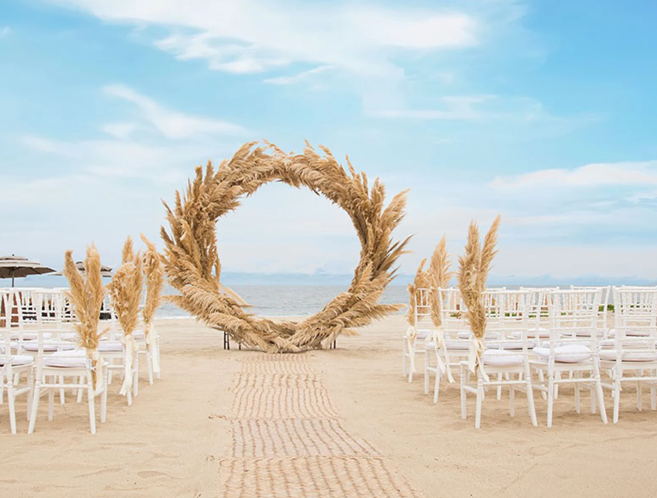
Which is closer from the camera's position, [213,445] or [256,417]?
[213,445]

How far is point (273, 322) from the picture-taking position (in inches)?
481

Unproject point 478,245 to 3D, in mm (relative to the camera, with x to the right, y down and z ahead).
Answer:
(1209, -25, 5762)

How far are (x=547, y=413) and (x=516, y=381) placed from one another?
71cm

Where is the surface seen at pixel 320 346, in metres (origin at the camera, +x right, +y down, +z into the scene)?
(-0.15, 1.72, 12.48)

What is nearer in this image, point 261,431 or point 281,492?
point 281,492

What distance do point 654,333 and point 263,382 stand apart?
4.46m

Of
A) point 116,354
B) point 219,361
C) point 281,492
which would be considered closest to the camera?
point 281,492

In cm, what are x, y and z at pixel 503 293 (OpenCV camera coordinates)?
(144, 36, 589)

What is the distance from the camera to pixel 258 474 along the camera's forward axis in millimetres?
4293

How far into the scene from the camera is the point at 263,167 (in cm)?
1221

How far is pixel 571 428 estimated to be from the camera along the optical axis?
580 centimetres

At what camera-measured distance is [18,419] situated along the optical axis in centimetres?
608

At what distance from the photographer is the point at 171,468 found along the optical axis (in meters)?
4.43

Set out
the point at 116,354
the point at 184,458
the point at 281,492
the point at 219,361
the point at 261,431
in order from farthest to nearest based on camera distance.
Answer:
1. the point at 219,361
2. the point at 116,354
3. the point at 261,431
4. the point at 184,458
5. the point at 281,492

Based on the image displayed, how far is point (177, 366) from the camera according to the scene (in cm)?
1004

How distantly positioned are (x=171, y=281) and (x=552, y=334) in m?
7.66

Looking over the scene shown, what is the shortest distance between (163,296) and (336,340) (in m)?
4.10

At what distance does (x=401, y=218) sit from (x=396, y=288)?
207 feet

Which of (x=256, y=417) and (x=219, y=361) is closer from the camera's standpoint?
(x=256, y=417)

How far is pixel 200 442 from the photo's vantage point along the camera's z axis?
5.17 meters

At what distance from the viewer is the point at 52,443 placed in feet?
16.8

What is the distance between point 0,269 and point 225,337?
6.75 meters
